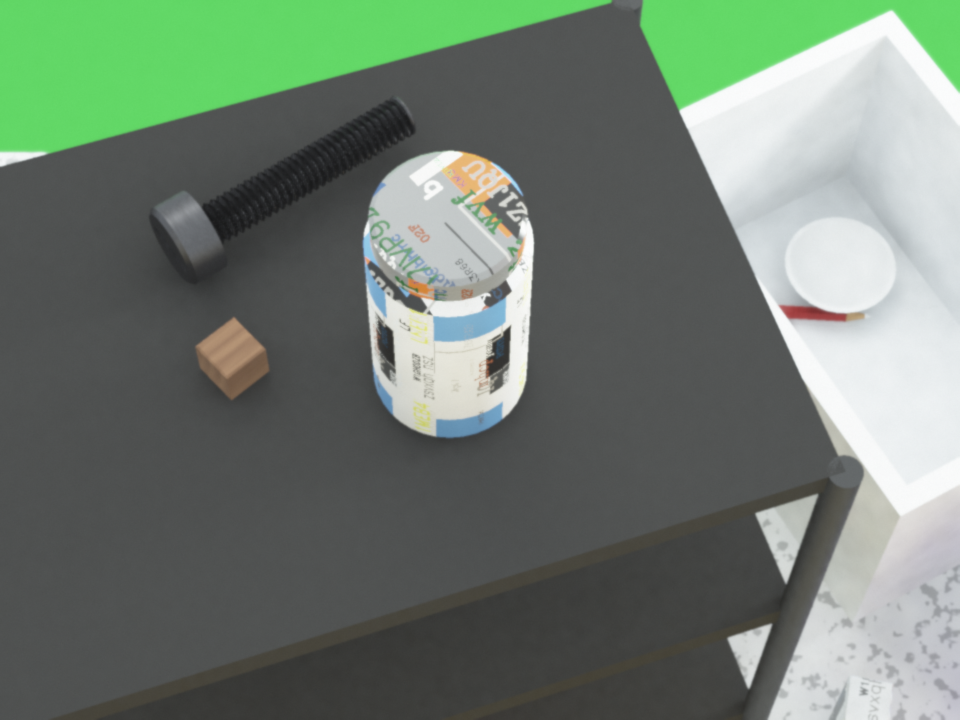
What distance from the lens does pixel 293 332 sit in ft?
3.005

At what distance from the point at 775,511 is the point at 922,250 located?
21.7 cm

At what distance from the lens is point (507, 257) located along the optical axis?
2.575ft

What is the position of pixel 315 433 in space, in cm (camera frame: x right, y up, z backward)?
(-7.0, -3.1, -89.3)

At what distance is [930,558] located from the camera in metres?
1.326

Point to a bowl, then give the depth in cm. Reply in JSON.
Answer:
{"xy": [840, 265], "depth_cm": 147.1}

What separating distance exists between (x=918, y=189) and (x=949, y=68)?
120.5 cm

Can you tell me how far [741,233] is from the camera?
149.3cm

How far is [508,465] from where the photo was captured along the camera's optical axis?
0.887 meters

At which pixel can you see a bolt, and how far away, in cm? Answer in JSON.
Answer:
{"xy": [271, 190], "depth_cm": 92.1}

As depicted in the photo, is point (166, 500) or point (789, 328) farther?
point (789, 328)

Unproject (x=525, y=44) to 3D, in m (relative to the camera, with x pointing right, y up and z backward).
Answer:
(0.021, 0.148, -0.989)

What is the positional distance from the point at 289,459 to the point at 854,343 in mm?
660

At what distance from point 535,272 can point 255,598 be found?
0.632 feet

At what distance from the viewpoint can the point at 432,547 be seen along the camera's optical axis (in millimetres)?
869

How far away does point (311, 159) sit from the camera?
925 millimetres

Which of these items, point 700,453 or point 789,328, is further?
point 789,328

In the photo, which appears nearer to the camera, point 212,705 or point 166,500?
point 166,500

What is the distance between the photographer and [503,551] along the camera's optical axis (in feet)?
2.848
